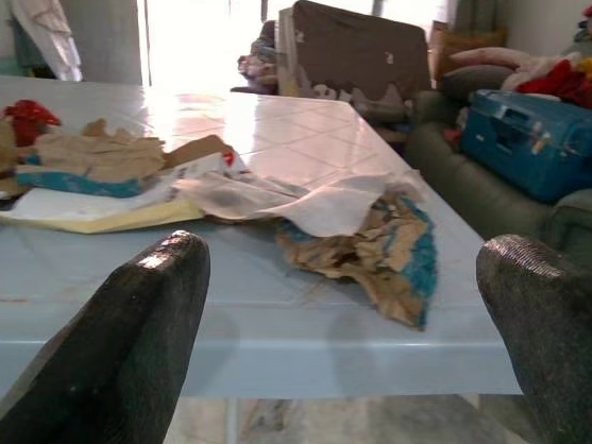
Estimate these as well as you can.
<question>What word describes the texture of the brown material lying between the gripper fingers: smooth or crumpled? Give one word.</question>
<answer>Crumpled</answer>
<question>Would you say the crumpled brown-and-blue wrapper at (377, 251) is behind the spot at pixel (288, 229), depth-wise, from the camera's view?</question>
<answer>No.</answer>
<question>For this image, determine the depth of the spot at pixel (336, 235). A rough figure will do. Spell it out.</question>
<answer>Two hundred fifty-two millimetres.</answer>
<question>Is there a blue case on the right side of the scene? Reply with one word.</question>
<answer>Yes</answer>
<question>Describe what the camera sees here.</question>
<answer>Crumpled brown, blue and white paper-like scraps lie on a pale, shiny surface, with two dark gripper fingers in the foreground. Behind them is a tiled floor leading to a bright opening. On the right, a blue case and piles of fabric rest on dark green furniture.</answer>
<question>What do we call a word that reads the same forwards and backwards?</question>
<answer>A word that reads the same in both directions is called a palindrome.</answer>
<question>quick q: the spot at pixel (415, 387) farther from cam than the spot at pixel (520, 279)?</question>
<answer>Yes.</answer>
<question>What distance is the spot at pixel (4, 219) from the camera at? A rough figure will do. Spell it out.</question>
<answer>Three hundred sixteen millimetres.</answer>
